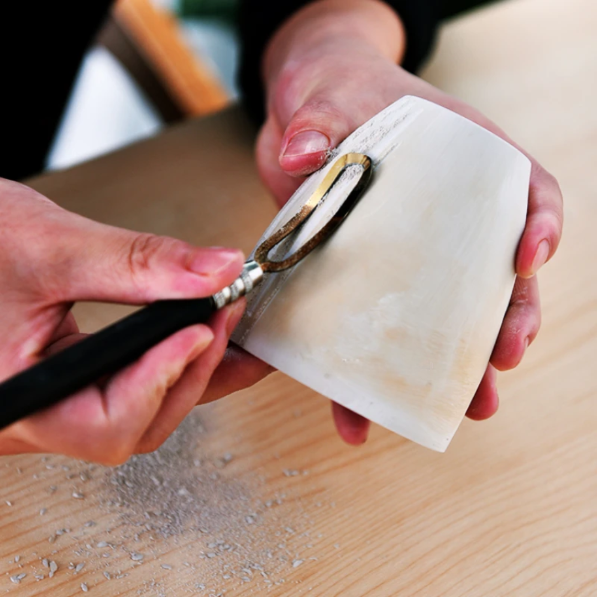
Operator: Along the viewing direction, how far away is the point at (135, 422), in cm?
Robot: around 28.2 centimeters
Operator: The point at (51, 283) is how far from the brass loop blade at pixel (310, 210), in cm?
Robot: around 8.6 centimeters
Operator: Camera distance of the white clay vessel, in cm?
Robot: around 29.6 centimeters
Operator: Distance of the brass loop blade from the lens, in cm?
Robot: around 31.1 centimeters
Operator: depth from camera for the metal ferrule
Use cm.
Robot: around 30.0 centimeters
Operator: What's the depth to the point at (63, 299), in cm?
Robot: around 30.4 centimeters
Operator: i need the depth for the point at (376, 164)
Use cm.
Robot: around 30.6 centimeters
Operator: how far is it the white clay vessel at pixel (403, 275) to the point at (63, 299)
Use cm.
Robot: around 10.8 centimeters
